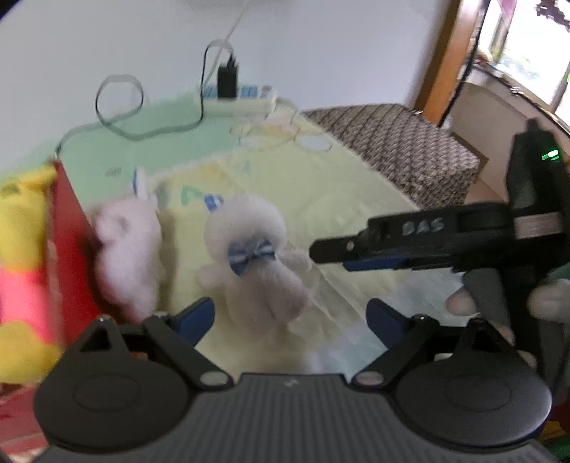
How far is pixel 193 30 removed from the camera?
41.7 centimetres

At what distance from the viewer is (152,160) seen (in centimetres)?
36.1

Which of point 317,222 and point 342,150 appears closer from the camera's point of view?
point 317,222

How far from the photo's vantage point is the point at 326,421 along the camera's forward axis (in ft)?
0.142

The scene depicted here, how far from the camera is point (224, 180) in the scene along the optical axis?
350 millimetres

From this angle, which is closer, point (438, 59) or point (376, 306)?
point (376, 306)

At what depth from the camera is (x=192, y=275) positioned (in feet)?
0.832

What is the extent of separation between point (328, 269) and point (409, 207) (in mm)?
178

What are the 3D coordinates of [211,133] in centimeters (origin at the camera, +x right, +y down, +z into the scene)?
(-14.4, -18.4, 42.5)

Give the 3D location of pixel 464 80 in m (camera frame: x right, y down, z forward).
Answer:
(0.969, -0.897, 1.075)

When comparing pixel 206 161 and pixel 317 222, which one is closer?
pixel 317 222

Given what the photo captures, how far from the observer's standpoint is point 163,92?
0.491 meters

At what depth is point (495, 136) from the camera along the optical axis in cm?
162.7

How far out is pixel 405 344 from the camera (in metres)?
0.076

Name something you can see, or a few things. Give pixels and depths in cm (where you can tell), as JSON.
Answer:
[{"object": "red box", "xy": [71, 228], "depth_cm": 15.0}, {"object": "blue striped bow", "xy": [241, 257], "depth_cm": 21.2}, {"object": "pale yellow cartoon-print mat", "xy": [337, 199], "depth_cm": 35.3}, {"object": "yellow plush toy", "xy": [24, 221]}]

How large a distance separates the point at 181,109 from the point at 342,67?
563 millimetres

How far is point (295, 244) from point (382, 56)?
2.964 feet

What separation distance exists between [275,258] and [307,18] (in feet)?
2.265
